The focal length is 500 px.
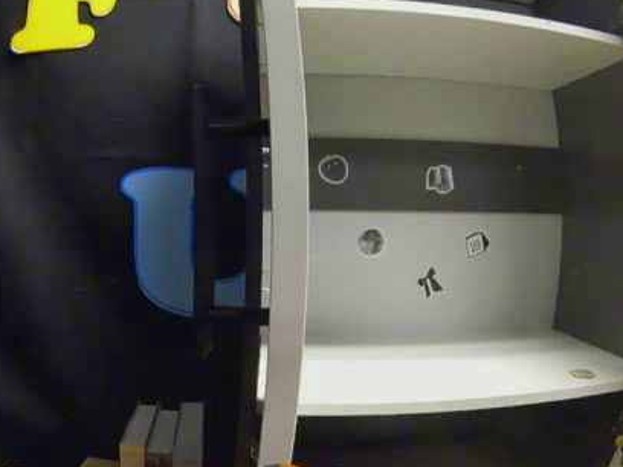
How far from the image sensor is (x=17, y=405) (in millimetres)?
792

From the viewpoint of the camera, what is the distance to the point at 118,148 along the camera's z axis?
858mm

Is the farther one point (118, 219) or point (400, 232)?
point (118, 219)

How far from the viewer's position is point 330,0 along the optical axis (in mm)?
478

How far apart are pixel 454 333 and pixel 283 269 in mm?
623

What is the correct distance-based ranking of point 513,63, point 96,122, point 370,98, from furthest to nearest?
point 96,122, point 370,98, point 513,63

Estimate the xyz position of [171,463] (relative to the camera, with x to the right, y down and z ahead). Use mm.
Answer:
(-150, 319, 517)

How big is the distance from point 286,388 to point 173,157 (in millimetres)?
763

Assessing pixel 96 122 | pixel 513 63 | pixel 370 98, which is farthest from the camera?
pixel 96 122

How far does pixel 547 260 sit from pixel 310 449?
1.692ft

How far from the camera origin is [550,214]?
0.758m

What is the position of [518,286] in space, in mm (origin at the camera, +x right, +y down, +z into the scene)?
(352, 92, 762)

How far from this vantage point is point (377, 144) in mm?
735

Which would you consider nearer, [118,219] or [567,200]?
[567,200]

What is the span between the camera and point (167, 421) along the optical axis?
622 mm

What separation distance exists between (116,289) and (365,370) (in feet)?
1.718

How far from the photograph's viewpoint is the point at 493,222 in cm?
75.1

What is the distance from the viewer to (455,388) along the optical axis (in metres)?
0.515

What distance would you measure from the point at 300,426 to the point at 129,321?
39.8cm

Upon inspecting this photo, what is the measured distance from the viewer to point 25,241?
77.9cm

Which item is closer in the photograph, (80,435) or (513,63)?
(513,63)

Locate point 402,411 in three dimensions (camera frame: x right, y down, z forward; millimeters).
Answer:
(104, 199, 467)

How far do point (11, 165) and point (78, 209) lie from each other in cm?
16.4
